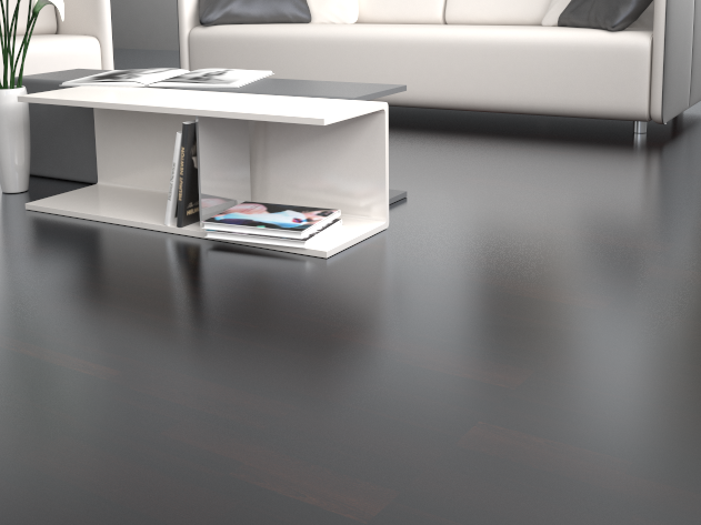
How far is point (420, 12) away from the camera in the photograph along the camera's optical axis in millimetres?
4485

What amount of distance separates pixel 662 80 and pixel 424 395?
93.8 inches

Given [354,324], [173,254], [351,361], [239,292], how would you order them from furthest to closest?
[173,254] > [239,292] > [354,324] > [351,361]

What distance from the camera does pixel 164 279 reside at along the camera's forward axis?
6.75 ft

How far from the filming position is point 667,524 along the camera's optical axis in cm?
118

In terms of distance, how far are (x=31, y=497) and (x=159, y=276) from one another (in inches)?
34.5

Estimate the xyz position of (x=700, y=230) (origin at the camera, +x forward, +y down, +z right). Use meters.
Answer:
(2.39, -0.08, 0.83)

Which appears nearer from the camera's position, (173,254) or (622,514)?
(622,514)

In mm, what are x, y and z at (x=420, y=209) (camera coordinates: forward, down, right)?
(2611, -143, 185)

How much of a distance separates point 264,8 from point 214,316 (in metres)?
2.98

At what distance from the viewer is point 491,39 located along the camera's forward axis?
3.77m

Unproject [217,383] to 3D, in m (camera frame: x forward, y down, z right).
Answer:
(1.55, 0.19, -0.21)

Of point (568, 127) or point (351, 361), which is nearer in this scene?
point (351, 361)

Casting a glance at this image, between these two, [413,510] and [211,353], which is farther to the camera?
[211,353]

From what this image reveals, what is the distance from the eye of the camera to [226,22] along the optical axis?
4.48 metres

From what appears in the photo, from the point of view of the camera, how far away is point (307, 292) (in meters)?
1.97

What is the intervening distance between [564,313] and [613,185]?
3.65ft

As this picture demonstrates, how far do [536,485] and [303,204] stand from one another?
1.37 metres

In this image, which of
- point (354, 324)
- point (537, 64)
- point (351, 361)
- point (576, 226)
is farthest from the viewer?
point (537, 64)

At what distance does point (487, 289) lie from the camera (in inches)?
78.1

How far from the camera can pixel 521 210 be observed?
259cm

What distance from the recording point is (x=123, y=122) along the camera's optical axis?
276 cm

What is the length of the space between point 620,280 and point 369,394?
2.45ft
